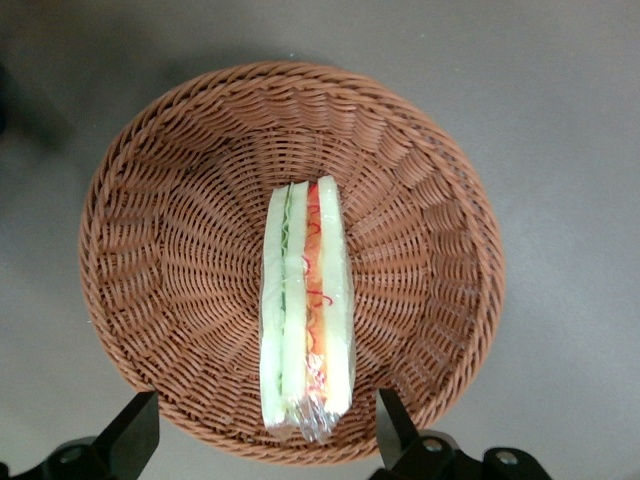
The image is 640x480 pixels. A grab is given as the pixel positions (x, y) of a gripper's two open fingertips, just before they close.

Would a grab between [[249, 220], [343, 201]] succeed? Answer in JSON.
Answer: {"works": false, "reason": "slips"}

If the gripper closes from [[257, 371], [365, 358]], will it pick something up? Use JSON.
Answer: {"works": true}

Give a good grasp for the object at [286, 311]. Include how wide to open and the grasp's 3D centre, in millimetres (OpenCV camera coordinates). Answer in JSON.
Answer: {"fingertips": [[231, 346], [384, 335]], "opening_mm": 89, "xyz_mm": [-10, 55, 221]}

